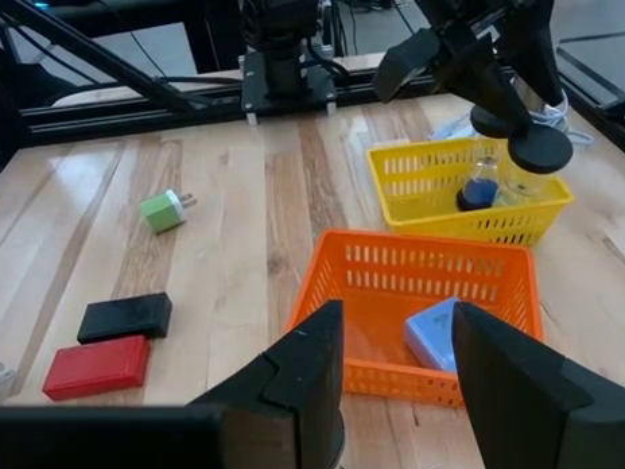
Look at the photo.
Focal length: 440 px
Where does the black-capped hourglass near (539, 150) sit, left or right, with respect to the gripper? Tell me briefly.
right
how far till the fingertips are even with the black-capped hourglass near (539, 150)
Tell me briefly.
About 224 mm.
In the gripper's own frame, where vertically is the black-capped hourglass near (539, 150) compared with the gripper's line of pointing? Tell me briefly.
10 mm up in the tool frame.
